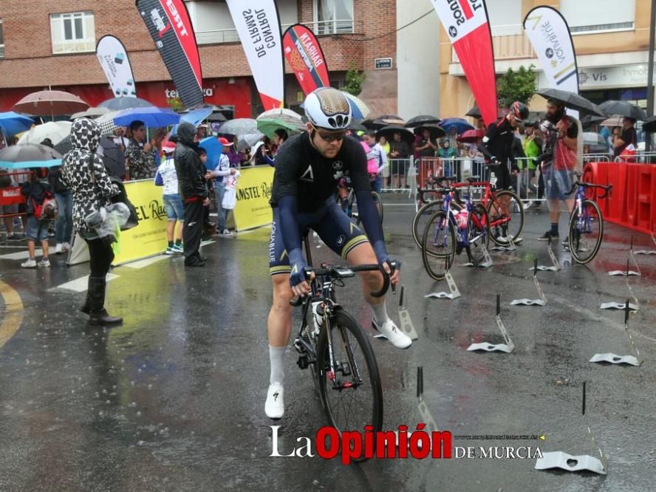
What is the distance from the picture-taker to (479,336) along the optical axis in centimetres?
751

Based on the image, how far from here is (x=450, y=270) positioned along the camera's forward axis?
35.8 ft

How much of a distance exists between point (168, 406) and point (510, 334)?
329 cm

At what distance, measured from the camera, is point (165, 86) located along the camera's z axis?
41288 millimetres

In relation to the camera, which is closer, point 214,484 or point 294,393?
point 214,484

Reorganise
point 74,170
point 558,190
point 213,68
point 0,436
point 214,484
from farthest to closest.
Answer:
point 213,68, point 558,190, point 74,170, point 0,436, point 214,484

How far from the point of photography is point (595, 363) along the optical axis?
6566 mm

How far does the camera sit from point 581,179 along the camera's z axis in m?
12.9

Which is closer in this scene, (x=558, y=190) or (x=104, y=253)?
(x=104, y=253)

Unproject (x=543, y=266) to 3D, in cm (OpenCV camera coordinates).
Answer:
(284, 27, 1105)

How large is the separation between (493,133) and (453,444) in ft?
28.1

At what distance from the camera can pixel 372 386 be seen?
447cm

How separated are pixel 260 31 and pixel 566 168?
9237 millimetres

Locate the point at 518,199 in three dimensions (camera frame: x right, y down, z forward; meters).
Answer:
(2.79, -0.69, 12.24)

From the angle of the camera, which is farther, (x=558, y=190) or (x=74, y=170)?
(x=558, y=190)

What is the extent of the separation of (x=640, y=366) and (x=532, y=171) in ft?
44.4

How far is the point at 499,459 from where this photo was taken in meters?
4.66

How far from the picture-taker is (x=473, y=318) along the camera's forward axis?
8213mm

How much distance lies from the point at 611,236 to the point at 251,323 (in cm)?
768

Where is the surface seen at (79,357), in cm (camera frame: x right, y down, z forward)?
(-213, 95, 716)

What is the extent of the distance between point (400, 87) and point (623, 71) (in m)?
9.57

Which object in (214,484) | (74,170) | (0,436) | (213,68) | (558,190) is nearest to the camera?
(214,484)

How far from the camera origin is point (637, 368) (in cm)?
642
